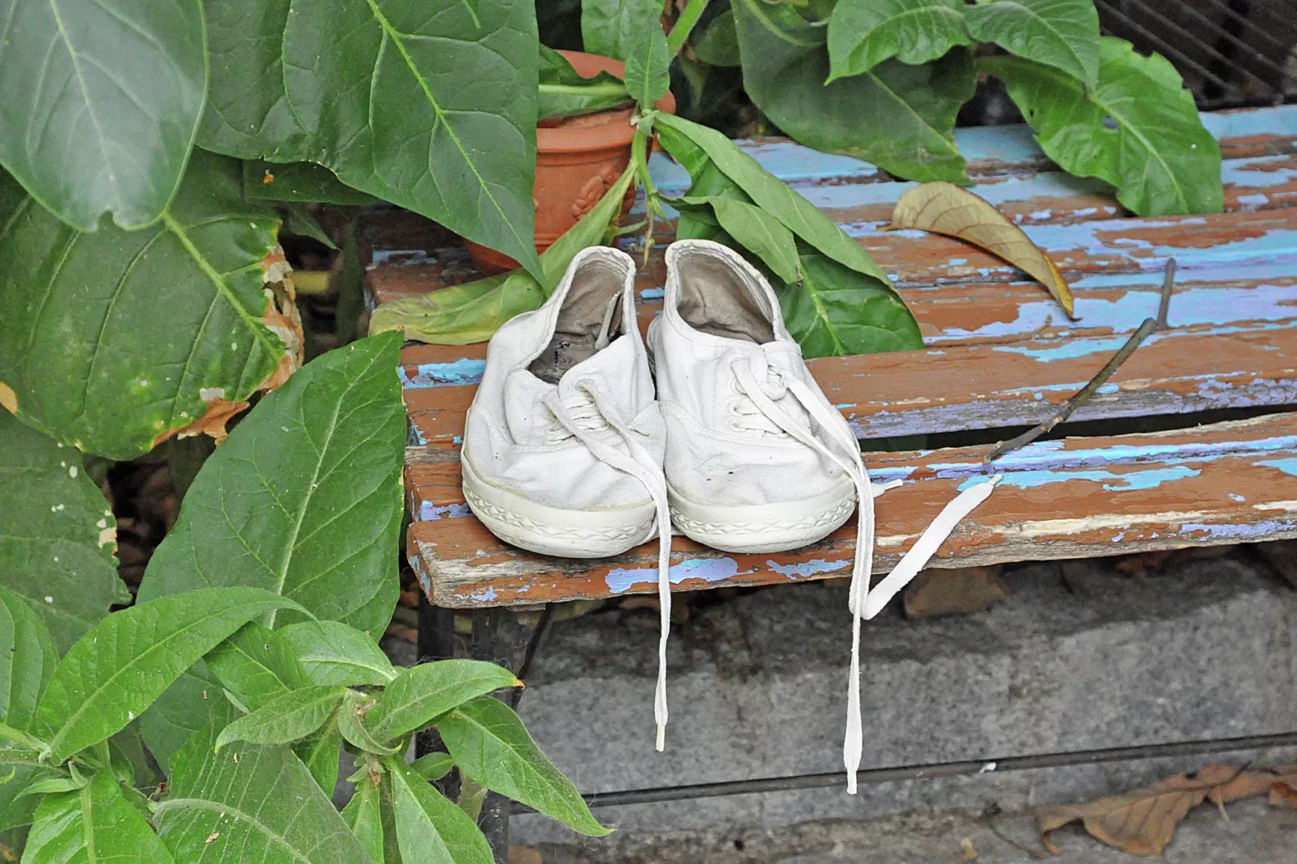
Query: Tell me how wide the white sneaker at <766, 438> is.
Result: Approximately 0.087 metres
Query: Is the large green leaf at <304, 496> small enough across to fit a 0.2 metres opening? Reply YES or NO.
Result: YES
Query: Which thing is bigger actually, the white sneaker at <766, 438> or the terracotta flower pot?
Result: The white sneaker
Query: Of the two, the long white shoelace at <866, 521> and the terracotta flower pot, which is closest to the camera?
Result: The long white shoelace
Query: Tell me the distance from the camera to the pair of white shoes.
Result: Approximately 0.948 metres
